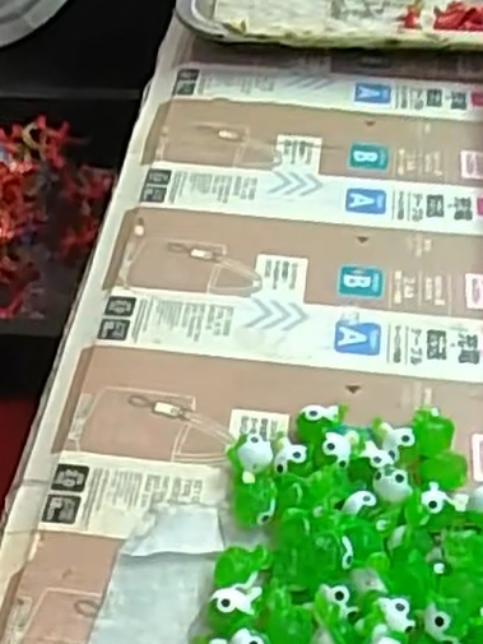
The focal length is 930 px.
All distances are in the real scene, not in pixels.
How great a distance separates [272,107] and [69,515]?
0.927ft

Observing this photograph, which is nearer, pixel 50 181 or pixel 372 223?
pixel 372 223

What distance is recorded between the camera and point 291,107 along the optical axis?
1.745 feet

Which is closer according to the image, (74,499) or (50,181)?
(74,499)

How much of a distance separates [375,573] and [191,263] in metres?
0.19

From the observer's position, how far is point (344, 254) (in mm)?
445

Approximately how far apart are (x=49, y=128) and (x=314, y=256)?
48.4 centimetres

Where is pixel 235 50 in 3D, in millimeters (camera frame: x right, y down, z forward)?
(-4, -152, 552)

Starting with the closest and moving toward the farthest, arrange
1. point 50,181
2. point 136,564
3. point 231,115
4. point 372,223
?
point 136,564 → point 372,223 → point 231,115 → point 50,181

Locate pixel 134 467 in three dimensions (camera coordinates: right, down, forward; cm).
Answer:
(-4.1, 5.6, 35.4)

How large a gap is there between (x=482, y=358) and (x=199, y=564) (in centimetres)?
15.6

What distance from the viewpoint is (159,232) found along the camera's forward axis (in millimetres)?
456

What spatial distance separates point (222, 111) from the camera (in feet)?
1.73

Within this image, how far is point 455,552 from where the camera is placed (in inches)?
12.34

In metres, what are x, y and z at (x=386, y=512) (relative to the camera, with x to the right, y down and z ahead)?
(0.051, 0.066, 0.321)

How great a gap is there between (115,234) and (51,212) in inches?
14.71

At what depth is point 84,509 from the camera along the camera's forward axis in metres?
0.34

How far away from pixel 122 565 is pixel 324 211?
0.727 ft

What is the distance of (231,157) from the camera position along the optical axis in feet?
1.64

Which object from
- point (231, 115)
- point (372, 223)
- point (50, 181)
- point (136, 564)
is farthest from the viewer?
point (50, 181)

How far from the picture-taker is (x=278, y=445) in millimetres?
350

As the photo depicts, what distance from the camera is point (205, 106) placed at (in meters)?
0.53

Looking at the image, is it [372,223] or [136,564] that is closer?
[136,564]
